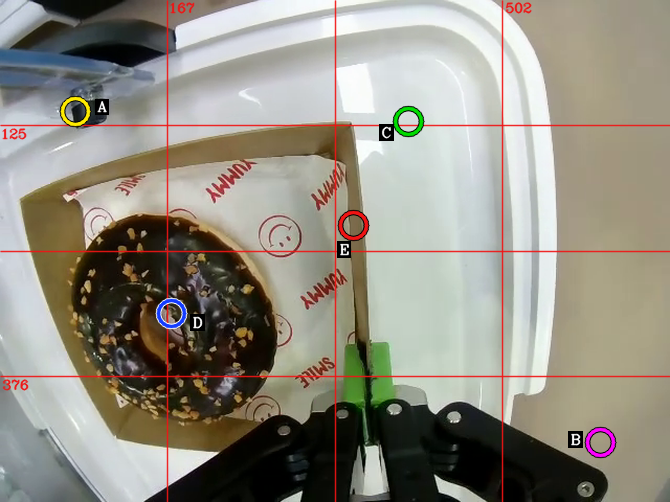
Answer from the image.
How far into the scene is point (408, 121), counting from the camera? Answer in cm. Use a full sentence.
Point (408, 121) has a depth from the camera of 13.6 cm.
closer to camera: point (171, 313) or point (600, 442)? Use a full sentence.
Between point (171, 313) and point (600, 442), the one more in the foreground is point (171, 313).
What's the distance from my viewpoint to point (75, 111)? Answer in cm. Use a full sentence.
The estimated depth of point (75, 111) from the camera is 9.4 cm.
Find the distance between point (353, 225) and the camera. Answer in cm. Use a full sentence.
The distance between the camera and point (353, 225) comes out to 14.2 cm.
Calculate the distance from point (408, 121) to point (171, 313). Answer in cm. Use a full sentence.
In the real scene, point (408, 121) and point (171, 313) are separated by 11.4 cm, point to point.
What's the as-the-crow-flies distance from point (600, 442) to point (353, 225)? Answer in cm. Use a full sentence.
The vector from point (600, 442) to point (353, 225) has a length of 24.9 cm.
